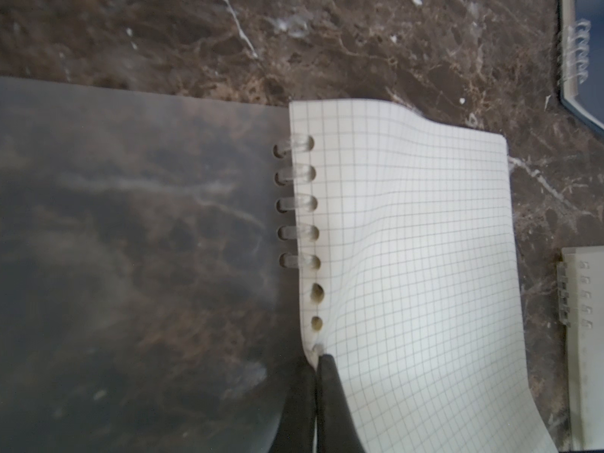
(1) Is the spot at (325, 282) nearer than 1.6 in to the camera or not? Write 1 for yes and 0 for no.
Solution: 0
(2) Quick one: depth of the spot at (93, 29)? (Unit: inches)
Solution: 3.1 in.
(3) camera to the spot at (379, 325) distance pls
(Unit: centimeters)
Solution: 11.0 cm.
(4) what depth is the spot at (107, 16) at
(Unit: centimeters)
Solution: 8.1 cm.
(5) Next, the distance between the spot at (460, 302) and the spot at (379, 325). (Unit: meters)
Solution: 0.051 m.
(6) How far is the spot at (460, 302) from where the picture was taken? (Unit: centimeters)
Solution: 12.8 cm.
